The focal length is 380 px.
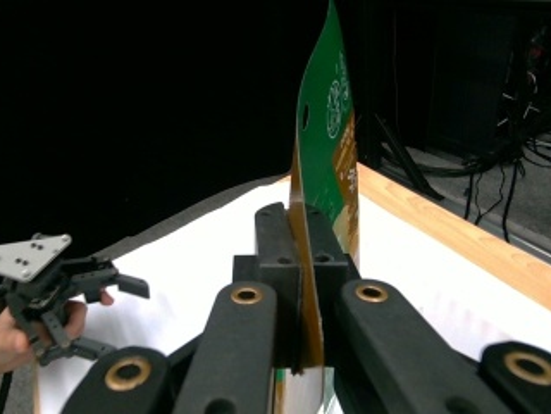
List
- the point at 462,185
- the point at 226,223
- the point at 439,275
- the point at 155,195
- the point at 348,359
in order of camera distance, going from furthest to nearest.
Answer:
the point at 462,185
the point at 155,195
the point at 226,223
the point at 439,275
the point at 348,359

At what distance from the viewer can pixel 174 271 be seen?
1.741 ft

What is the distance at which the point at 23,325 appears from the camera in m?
0.349

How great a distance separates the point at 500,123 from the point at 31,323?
179.3 centimetres

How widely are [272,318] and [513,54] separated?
1767mm

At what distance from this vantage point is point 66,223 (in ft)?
4.280

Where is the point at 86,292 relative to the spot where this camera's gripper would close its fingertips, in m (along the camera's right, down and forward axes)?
(-0.216, 0.090, 0.299)

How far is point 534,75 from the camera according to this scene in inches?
65.78

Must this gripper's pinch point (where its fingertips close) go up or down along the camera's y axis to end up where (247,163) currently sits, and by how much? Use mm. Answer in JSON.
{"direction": "up", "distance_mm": 192}

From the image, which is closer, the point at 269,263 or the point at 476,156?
the point at 269,263

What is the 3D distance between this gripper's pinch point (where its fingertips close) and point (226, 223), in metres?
0.493

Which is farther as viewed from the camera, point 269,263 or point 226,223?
point 226,223

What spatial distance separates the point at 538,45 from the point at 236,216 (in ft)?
5.526

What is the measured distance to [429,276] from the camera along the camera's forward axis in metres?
0.461

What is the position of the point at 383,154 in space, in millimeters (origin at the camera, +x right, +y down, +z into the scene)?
(515, -253, 1829)

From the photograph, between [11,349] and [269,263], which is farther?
[11,349]

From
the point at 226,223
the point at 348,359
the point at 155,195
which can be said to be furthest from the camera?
the point at 155,195

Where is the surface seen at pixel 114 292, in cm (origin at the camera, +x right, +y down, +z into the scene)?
(-22.8, 12.1, 51.7)

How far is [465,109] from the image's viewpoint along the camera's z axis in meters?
1.610

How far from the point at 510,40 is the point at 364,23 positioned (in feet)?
1.721

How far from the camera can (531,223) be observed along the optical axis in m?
1.406

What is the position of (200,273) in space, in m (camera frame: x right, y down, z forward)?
(-0.106, 0.093, 0.522)

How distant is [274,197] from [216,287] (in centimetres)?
19.7

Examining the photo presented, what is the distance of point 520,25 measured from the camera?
1.405 m

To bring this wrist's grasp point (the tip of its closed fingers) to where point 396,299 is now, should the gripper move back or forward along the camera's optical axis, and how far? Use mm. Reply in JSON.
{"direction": "back", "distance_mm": 44}

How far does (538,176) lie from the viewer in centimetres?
159.1

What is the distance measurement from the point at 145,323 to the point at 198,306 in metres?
0.070
